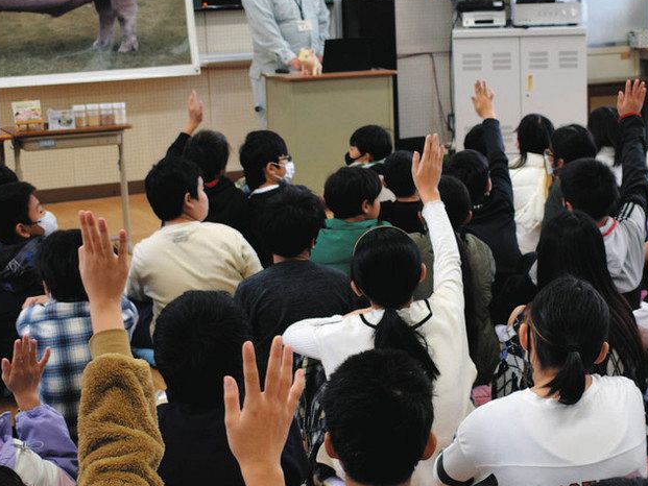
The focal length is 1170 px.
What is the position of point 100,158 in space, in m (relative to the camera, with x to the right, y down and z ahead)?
(-1.50, -0.58, 8.14)

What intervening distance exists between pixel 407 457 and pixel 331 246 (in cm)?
195

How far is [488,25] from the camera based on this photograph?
8.34 m

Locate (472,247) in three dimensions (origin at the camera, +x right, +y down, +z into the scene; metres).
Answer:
(0.43, 0.01, 3.37)

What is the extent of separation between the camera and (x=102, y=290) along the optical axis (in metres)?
1.78

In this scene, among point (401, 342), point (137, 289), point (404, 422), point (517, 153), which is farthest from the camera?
point (517, 153)

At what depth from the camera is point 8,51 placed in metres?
7.70

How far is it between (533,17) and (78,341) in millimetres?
6022

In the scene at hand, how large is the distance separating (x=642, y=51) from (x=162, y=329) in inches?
295

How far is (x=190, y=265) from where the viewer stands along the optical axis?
3667 millimetres

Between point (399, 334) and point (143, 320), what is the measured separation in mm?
1405

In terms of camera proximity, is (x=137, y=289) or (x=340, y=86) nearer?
(x=137, y=289)

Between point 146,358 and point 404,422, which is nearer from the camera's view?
point 404,422

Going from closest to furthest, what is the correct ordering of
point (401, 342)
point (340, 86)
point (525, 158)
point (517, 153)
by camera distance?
point (401, 342)
point (525, 158)
point (340, 86)
point (517, 153)

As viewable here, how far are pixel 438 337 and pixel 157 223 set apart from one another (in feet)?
15.4

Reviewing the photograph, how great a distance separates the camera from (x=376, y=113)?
6.91 meters

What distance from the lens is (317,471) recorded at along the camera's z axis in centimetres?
309

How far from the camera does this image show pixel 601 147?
506 cm

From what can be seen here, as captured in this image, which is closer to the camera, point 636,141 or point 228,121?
point 636,141

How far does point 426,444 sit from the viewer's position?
173 centimetres

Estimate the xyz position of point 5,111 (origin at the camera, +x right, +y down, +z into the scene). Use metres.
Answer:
(-2.01, -0.84, 7.69)

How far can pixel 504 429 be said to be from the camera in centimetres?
209

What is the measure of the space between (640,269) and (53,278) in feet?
5.63
